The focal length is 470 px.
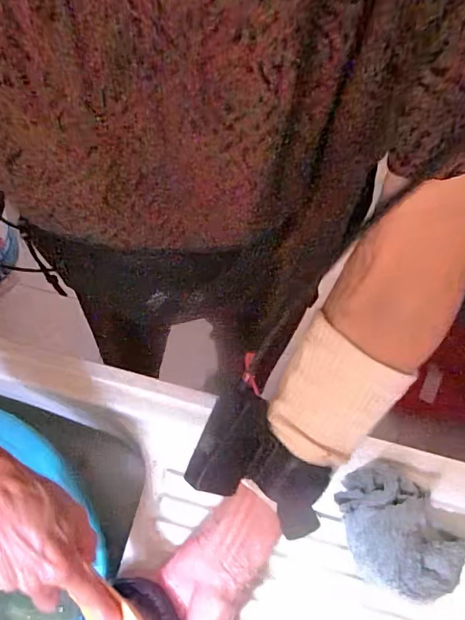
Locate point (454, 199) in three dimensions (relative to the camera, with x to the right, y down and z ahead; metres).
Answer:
(0.093, -0.040, 0.233)

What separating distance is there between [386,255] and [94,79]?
0.160 m

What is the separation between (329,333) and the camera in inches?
11.55

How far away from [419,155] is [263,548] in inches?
9.95

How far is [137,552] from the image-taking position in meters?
0.388

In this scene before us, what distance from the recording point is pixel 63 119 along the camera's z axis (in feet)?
0.804

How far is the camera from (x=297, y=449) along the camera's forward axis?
0.973 ft

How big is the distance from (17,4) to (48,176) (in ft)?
0.263

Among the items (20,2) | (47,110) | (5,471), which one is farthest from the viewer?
(5,471)

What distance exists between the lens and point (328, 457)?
0.953ft

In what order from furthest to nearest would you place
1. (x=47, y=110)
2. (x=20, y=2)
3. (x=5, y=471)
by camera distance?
1. (x=5, y=471)
2. (x=47, y=110)
3. (x=20, y=2)

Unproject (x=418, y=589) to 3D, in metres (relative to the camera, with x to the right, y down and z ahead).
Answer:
(0.144, 0.223, 0.341)

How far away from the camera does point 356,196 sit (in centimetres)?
23.6

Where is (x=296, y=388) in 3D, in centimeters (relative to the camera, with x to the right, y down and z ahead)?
(3.8, 5.7, 30.2)

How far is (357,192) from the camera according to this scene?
23.6 cm

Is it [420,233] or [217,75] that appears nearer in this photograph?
[217,75]

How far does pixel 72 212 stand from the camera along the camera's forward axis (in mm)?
291

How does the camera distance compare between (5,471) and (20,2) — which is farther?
(5,471)

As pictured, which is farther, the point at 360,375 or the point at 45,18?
the point at 360,375

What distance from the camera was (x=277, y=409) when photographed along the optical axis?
1.005ft

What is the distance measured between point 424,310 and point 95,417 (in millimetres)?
317

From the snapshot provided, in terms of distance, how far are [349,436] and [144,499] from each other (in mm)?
215

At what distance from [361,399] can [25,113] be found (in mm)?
229
